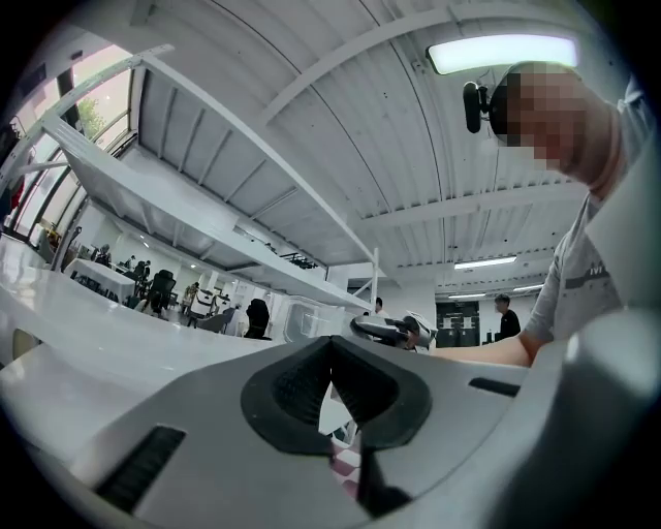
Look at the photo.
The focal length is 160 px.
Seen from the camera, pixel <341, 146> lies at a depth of 139.8 cm.
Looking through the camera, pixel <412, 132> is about 110.0 cm away.
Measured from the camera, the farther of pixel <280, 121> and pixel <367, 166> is pixel <367, 166>.
